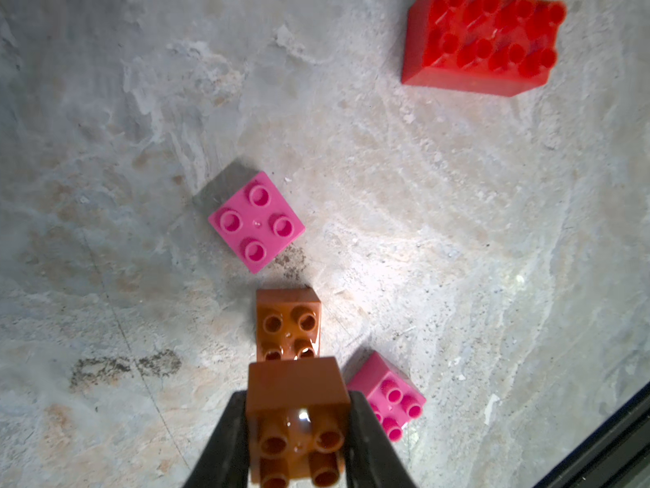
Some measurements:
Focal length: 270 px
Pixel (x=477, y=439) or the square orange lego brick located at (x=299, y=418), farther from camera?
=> pixel (x=477, y=439)
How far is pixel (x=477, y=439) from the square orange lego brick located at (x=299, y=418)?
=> 18.2 cm
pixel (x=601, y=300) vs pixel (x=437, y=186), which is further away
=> pixel (x=601, y=300)
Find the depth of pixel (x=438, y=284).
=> 17.0 cm
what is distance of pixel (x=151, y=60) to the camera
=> 11.4 cm
